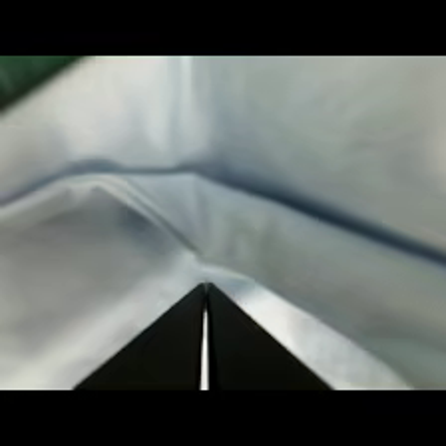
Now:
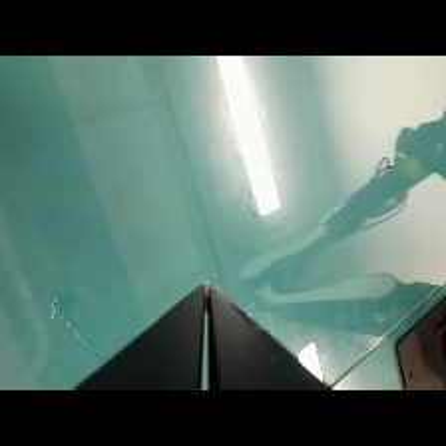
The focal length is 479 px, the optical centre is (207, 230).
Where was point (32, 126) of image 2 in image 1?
out of view
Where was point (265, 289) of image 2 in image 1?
out of view
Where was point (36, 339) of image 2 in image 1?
out of view
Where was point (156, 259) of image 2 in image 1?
out of view
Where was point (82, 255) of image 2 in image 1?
out of view
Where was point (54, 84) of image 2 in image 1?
out of view
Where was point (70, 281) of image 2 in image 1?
out of view
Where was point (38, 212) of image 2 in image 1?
out of view
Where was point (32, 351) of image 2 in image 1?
out of view
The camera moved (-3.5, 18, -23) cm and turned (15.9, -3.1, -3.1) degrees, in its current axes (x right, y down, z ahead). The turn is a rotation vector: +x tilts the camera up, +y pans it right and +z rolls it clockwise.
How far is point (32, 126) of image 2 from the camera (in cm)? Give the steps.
Same point in image 1: out of view, so can't triangulate
Depth ≈ 33.7 cm
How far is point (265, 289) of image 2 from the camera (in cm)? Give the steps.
Same point in image 1: out of view, so can't triangulate
Depth ≈ 47.5 cm
